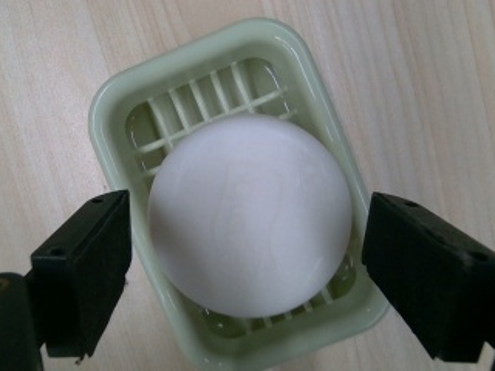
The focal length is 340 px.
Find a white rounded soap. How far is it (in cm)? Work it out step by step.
Position in the image: (251, 217)
Edges: (149, 216), (351, 216)
Apparent size = 351 - 149 = 202 px
True size ≈ 6.1 cm
Distance = focal length × true size / apparent size = 340 × 6.1 / 202 = 10.3 cm
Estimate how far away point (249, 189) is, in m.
0.099
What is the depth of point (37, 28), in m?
0.147
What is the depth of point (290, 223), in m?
0.099
